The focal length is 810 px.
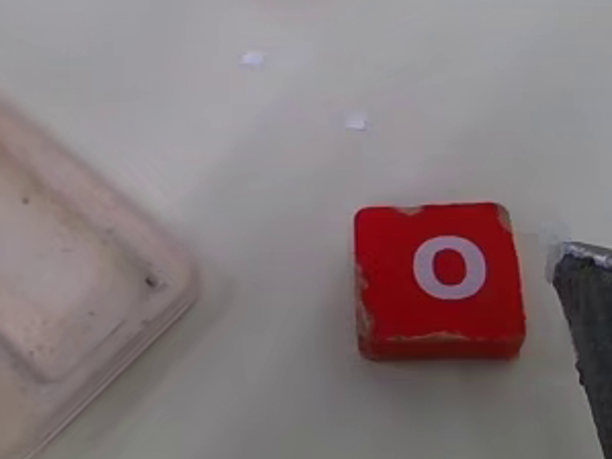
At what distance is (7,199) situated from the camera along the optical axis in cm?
18.5

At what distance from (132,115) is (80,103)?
16 millimetres

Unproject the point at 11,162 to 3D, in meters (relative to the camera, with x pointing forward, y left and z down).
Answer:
(0.192, 0.073, -0.017)

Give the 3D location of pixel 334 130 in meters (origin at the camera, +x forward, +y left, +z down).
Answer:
(0.188, -0.006, -0.023)

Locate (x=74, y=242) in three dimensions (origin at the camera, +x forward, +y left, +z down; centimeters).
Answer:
(17.6, 5.2, 0.3)

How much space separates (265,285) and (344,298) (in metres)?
0.016

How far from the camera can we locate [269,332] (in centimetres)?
16.0

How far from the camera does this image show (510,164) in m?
0.176

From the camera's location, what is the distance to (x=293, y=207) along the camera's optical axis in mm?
177

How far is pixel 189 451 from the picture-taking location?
14.7cm

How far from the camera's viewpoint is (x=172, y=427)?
0.150m

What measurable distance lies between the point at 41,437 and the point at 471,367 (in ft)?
0.265

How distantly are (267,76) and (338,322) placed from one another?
0.071 m

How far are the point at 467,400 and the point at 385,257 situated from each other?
3.0 centimetres

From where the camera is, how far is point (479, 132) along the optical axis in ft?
0.596

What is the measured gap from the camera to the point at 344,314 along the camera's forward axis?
161 millimetres

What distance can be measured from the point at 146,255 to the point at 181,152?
0.101 feet

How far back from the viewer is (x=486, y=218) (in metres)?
0.161
